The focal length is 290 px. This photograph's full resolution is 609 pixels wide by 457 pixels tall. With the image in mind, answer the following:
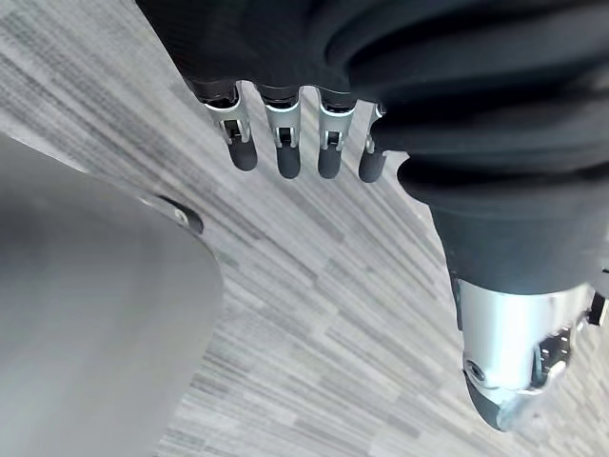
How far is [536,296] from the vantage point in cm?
11.6

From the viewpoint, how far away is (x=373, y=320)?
0.771 metres

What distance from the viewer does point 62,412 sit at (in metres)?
0.159

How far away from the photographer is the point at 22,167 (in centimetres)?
14.1

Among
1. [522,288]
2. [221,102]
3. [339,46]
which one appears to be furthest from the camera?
[221,102]

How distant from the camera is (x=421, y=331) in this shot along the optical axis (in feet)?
2.749

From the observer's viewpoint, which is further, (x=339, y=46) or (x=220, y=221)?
(x=220, y=221)

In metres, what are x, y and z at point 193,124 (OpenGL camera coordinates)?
(-0.227, 0.214, -0.535)

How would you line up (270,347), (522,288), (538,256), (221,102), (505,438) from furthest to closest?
(505,438) > (270,347) > (221,102) > (522,288) > (538,256)

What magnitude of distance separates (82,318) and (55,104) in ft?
1.535

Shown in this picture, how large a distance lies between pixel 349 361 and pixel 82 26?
0.869 m

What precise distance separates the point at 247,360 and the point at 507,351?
598mm

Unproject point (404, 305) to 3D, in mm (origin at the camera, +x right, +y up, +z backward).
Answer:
(255, -188, -805)

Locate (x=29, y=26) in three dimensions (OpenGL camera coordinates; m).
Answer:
(-0.434, 0.323, -0.418)

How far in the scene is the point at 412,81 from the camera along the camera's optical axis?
58 millimetres

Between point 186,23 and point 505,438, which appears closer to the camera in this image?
point 186,23

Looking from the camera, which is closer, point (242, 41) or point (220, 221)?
point (242, 41)

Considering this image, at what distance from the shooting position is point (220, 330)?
1.990 ft

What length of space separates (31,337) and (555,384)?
0.272 m

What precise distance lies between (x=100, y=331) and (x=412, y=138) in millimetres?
201

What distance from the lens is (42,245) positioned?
146 mm

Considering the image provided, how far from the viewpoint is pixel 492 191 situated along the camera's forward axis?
63 millimetres

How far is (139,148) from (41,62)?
176 millimetres
